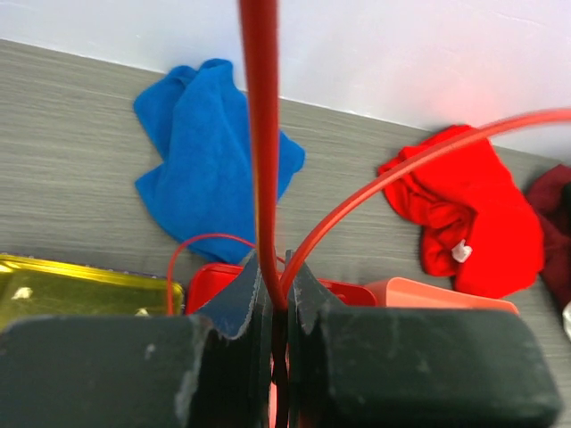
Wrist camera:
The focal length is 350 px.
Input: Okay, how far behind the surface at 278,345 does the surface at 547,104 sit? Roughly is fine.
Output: 15 in
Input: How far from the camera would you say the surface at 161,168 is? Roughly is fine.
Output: 14 in
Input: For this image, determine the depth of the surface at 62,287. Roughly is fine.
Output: 12 in
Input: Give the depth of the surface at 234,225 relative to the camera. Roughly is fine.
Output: 14 in
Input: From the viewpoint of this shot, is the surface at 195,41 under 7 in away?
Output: nope
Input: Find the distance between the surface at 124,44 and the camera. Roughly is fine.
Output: 14 in
